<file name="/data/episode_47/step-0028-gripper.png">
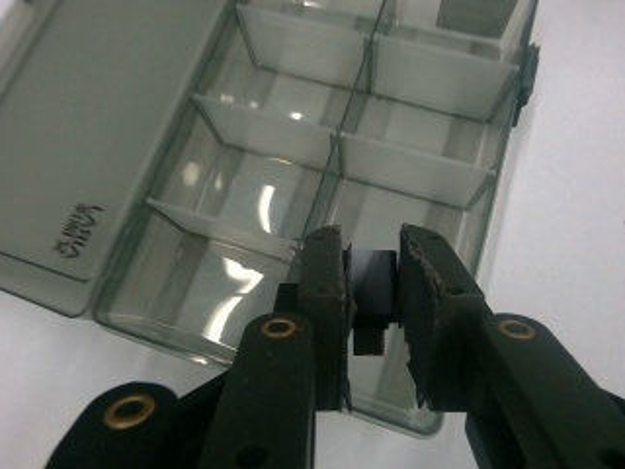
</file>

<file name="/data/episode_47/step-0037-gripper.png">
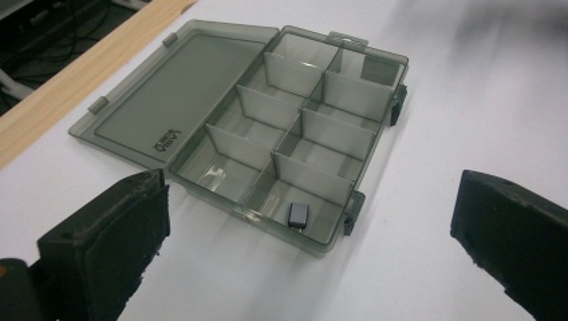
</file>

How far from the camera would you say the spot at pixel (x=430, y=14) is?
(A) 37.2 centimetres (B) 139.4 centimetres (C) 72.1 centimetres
(A) 37.2 centimetres
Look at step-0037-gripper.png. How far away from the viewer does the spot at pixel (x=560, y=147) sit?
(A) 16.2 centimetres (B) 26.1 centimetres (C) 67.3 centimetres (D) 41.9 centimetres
(B) 26.1 centimetres
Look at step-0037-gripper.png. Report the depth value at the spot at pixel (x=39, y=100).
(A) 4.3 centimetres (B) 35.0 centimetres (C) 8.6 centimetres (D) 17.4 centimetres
(B) 35.0 centimetres
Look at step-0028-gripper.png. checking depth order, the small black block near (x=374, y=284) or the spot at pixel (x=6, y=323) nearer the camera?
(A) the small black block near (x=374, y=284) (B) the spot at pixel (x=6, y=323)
(A) the small black block near (x=374, y=284)
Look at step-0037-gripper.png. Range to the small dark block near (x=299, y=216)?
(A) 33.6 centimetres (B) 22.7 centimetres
(B) 22.7 centimetres
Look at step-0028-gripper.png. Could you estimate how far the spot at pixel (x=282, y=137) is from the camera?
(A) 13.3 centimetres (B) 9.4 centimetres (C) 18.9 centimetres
(C) 18.9 centimetres
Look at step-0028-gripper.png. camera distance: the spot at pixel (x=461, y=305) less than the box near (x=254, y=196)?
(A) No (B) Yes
(B) Yes
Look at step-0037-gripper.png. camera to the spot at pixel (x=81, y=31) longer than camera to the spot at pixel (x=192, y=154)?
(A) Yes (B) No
(A) Yes
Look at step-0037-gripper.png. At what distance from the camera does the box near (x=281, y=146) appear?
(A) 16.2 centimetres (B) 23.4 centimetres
(B) 23.4 centimetres
